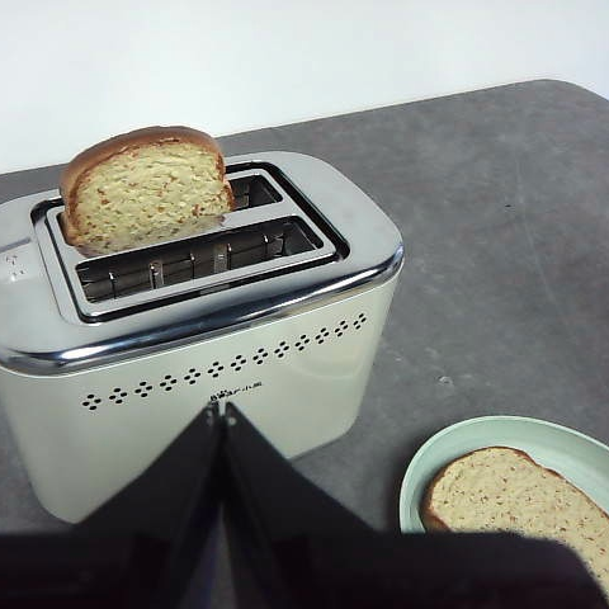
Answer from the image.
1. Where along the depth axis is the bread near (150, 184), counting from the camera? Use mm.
Roughly 344mm from the viewpoint.
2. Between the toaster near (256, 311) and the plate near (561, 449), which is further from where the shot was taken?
The plate is farther.
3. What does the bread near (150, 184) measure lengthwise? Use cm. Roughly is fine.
Somewhere around 10cm.
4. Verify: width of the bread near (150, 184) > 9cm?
No
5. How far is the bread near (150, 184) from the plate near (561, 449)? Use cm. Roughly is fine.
Just about 37cm.
